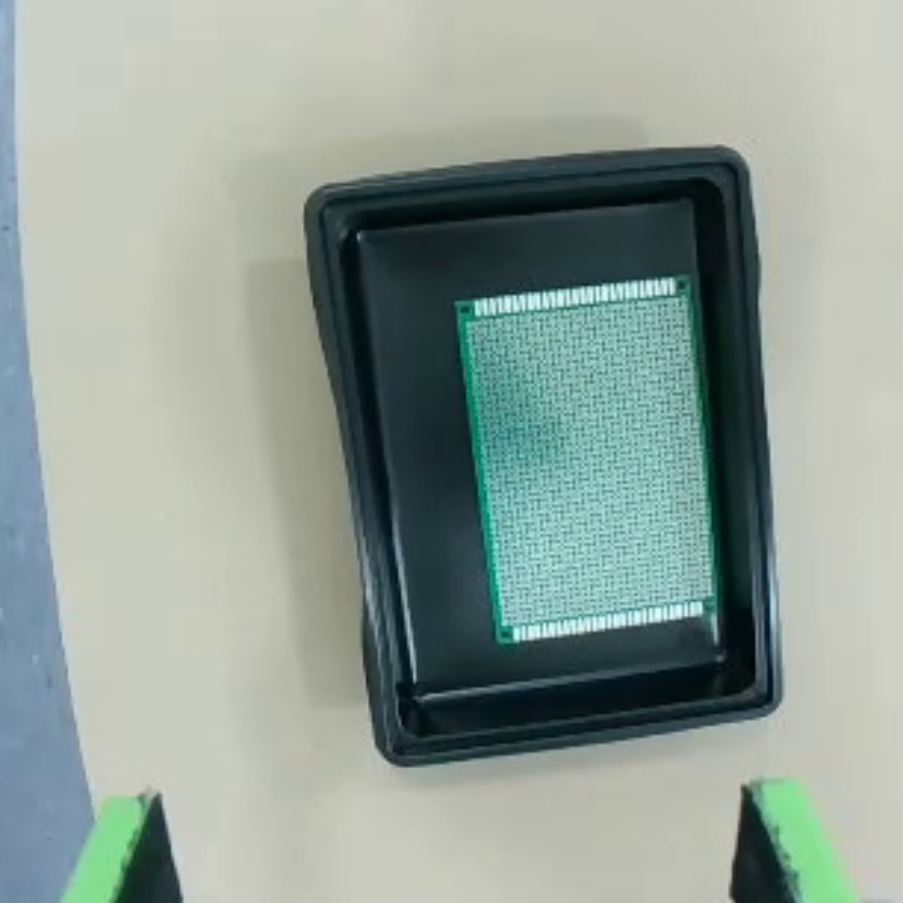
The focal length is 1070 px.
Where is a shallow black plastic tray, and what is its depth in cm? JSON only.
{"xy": [405, 246], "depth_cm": 34.3}
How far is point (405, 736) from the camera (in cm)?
34.7
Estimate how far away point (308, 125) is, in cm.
33.7
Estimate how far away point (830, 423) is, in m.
0.364
